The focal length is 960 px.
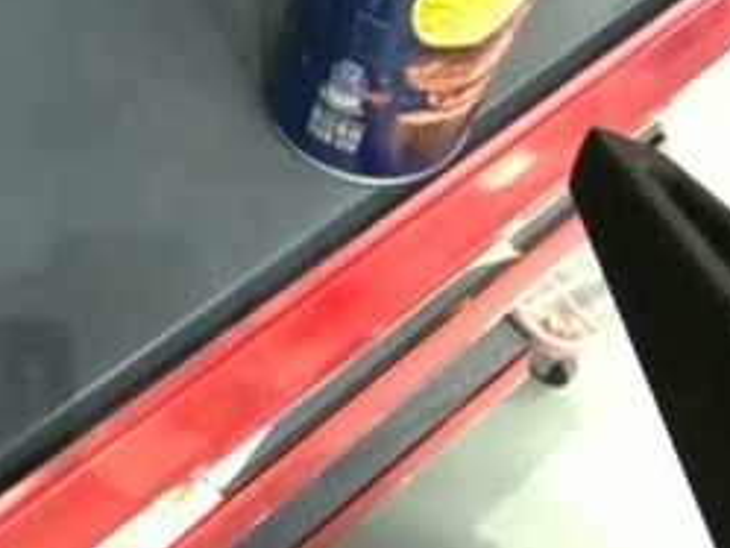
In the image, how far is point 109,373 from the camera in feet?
0.827

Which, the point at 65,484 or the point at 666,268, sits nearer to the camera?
the point at 666,268

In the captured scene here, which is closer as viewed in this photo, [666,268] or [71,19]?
[666,268]

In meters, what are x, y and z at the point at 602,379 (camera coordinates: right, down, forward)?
(0.300, 0.137, 1.399)

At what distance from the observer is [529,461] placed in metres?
1.323

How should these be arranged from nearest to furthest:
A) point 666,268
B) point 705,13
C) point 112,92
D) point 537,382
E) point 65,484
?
point 666,268 → point 65,484 → point 112,92 → point 705,13 → point 537,382

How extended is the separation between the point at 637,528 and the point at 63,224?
1161mm

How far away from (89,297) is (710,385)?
18.5cm

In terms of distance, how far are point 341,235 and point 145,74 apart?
8.1 cm

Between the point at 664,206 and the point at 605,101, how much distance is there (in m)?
0.239

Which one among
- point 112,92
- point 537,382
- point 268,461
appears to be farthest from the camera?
point 537,382

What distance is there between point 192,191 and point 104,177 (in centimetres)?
2.7

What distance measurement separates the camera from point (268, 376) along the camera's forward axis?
0.286m

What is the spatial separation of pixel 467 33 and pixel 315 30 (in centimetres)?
4.0

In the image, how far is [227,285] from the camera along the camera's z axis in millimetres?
272

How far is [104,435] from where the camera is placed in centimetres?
24.5

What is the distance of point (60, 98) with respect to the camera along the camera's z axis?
0.943 ft

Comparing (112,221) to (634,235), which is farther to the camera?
(112,221)

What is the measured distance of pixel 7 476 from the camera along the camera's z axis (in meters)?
0.234

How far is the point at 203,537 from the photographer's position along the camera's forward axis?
2.147 feet

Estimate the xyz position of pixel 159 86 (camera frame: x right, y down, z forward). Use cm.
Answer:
(-6.5, -5.9, 29.8)

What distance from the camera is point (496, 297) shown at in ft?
2.639

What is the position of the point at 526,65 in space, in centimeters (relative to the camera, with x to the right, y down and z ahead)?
(5.1, -6.9, 33.3)
